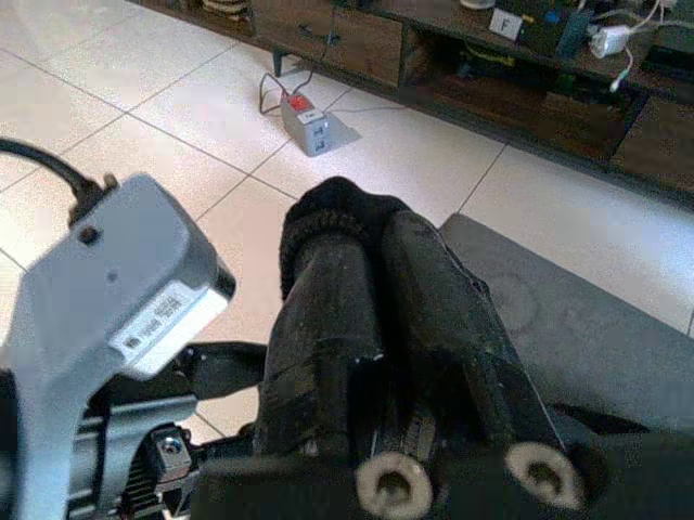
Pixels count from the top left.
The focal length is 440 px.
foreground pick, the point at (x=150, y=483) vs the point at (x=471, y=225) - the point at (x=150, y=483)
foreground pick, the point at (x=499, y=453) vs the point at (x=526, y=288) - the point at (x=499, y=453)
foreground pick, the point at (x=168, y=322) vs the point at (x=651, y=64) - the point at (x=168, y=322)
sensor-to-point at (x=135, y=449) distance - 5 inches
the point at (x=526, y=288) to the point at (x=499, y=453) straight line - 22 inches
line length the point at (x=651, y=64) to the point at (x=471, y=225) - 23 inches
